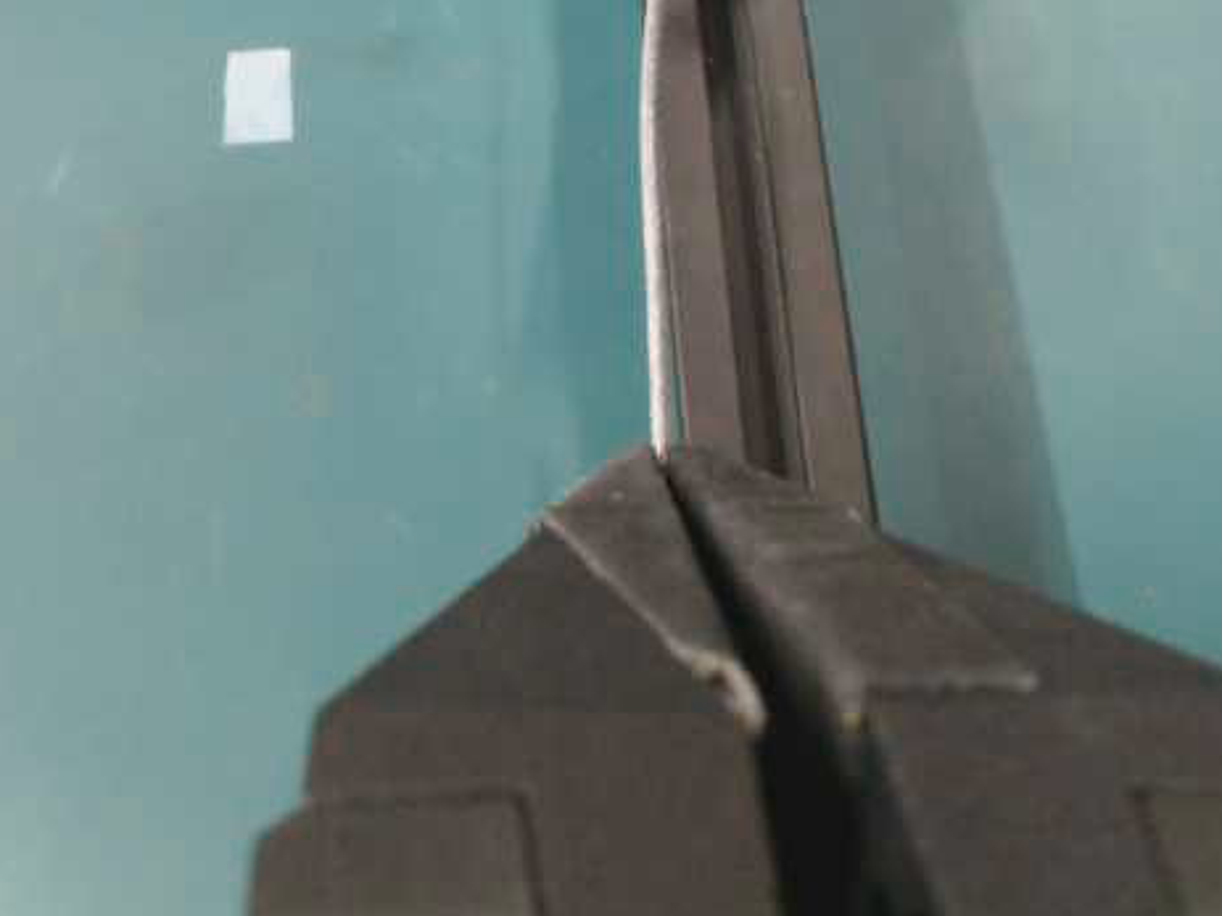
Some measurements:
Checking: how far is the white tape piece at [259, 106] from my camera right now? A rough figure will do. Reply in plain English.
Measured from the camera, the white tape piece at [259, 106] is 26 centimetres away.
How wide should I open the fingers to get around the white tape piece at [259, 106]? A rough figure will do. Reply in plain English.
A grasp on the white tape piece at [259, 106] requires a jaw opening of about 1 centimetre.
